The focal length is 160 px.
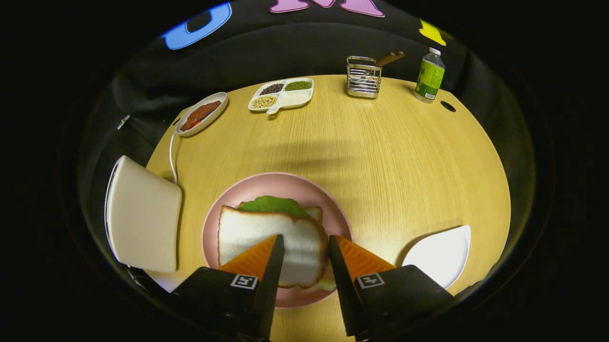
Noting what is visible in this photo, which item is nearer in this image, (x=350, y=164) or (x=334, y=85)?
(x=350, y=164)

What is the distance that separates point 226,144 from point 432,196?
39.2 cm

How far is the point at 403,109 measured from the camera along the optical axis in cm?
26.9

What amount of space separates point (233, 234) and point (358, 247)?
13.0 centimetres

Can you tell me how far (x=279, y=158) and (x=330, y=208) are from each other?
12.5cm

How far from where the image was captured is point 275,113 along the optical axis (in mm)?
312

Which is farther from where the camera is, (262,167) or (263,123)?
(263,123)

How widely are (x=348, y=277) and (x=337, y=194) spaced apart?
138 millimetres

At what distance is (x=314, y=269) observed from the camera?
0.408 ft

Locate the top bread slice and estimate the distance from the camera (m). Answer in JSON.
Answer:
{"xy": [264, 234], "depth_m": 0.146}

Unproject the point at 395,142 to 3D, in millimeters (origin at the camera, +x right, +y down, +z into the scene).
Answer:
(147, -67, 230)

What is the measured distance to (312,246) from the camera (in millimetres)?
135

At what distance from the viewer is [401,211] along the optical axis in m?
0.177

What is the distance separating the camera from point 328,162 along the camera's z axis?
23.1 centimetres

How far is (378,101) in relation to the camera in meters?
0.291

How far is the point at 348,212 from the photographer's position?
190mm

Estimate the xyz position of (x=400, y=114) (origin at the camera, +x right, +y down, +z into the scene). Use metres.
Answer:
(0.192, -0.151, 0.263)
